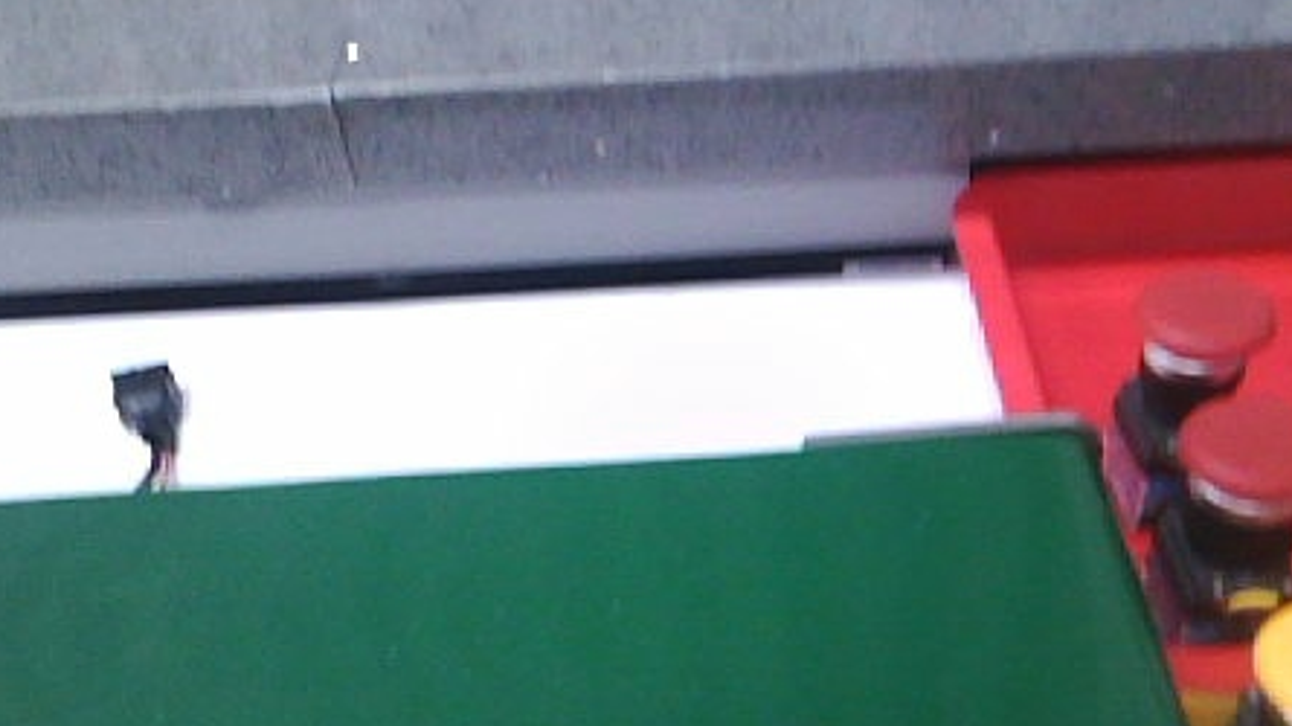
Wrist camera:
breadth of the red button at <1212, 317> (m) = 0.036
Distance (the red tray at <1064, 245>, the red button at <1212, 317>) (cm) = 14.4
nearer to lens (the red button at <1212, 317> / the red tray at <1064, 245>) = red button
